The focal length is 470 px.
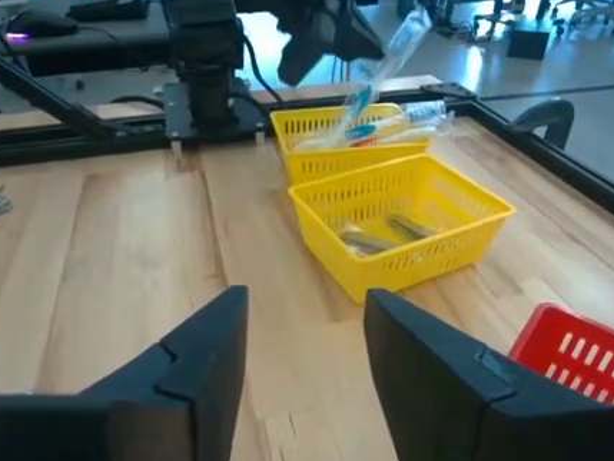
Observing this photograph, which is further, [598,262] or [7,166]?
[7,166]

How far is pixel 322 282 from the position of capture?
0.387m

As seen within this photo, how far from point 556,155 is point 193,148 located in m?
0.429

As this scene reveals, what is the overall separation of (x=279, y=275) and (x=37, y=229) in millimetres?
246

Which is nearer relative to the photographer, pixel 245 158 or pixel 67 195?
pixel 67 195

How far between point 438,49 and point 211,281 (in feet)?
13.509

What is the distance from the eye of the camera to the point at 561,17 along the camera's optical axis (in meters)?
4.345

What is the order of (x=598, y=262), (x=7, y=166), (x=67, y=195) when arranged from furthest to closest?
(x=7, y=166) → (x=67, y=195) → (x=598, y=262)

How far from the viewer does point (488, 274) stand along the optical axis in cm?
40.3

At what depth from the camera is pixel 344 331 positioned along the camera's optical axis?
0.345 metres

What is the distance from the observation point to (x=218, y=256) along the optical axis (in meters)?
0.409

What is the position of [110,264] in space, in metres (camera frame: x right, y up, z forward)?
(-0.172, -0.030, 0.397)

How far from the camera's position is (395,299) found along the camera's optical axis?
0.324ft

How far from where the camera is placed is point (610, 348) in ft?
0.909

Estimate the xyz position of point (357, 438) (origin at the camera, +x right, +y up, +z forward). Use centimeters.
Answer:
(2.9, -12.3, 27.8)

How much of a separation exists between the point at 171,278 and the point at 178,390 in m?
0.340

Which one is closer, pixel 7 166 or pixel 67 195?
pixel 67 195

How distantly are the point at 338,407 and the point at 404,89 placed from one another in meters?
0.555

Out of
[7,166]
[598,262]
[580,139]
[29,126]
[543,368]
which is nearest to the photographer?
[543,368]

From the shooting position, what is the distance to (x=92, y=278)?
38.1 cm

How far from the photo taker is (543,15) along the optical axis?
4142 millimetres

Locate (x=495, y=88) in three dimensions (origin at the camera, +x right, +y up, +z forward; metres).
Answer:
(1.271, 0.964, 3.229)

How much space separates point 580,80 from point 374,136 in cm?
354.1
